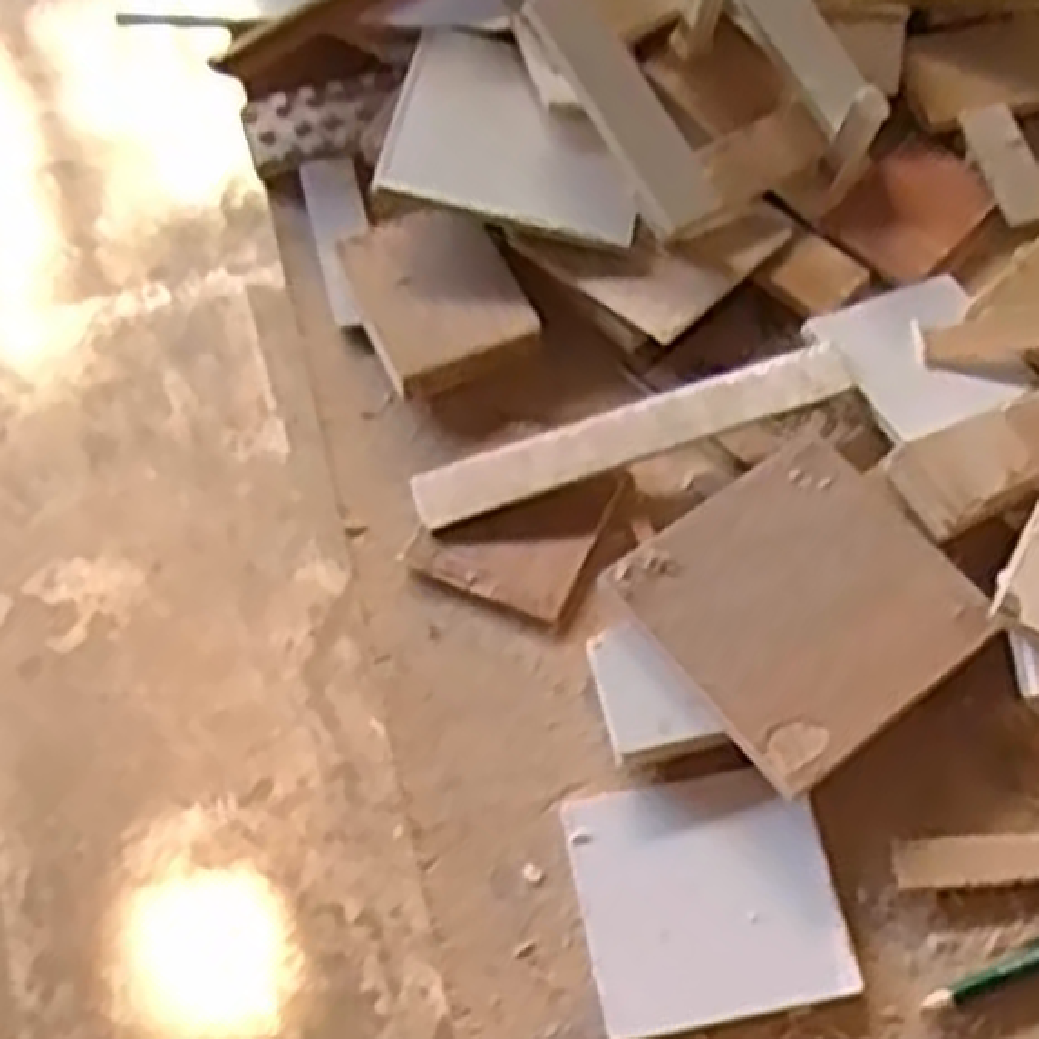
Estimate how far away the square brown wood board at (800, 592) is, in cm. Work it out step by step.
Endpoints: (718, 492), (901, 714)
Actual size: about 9.9 cm
Size in the image = sqrt((901 - 718)^2 + (714 - 492)^2) = 288 px
Focal length: about 1410 px
Depth = focal length * actual size / size in the image = 1410 * 9.9 / 288 = 48.5 cm
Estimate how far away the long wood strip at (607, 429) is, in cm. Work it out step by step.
Endpoints: (414, 505), (845, 360)
Actual size: about 16.9 cm
Size in the image = sqrt((845 - 414)^2 + (505 - 360)^2) = 455 px
Depth = focal length * actual size / size in the image = 1410 * 16.9 / 455 = 52.4 cm
